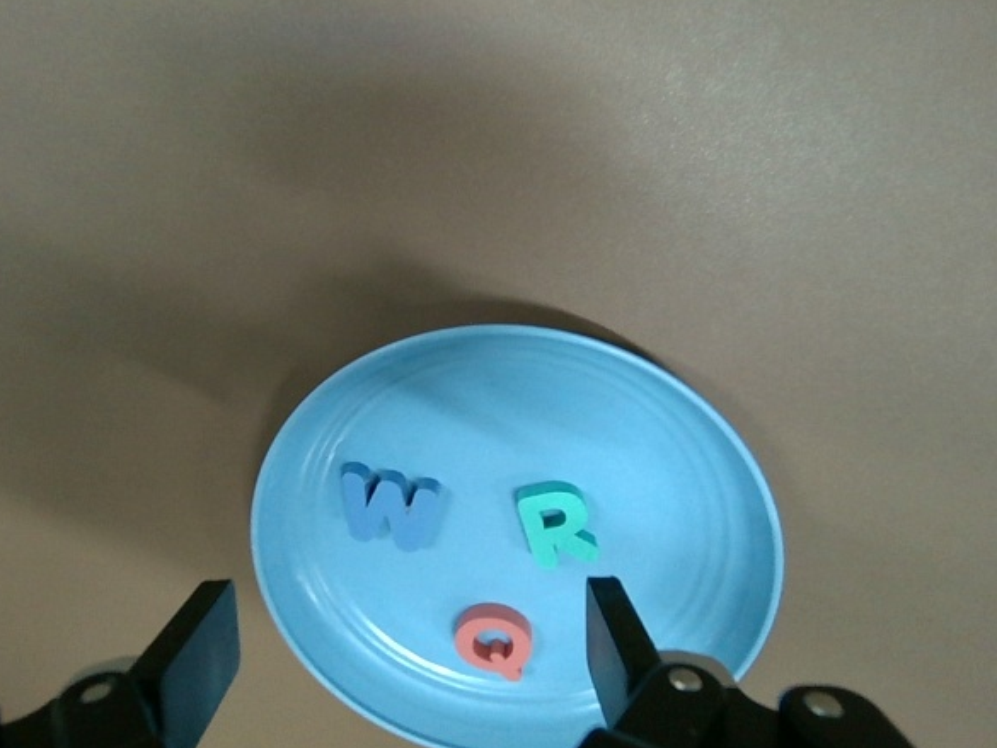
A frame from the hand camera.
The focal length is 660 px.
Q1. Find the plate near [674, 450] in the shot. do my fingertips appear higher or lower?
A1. lower

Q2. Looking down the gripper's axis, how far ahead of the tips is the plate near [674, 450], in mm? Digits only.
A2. 79

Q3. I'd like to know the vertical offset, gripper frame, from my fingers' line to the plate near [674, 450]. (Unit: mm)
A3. 15 up

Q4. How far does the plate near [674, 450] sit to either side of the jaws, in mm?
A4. 92 to the right

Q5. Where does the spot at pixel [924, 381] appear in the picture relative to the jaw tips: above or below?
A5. above

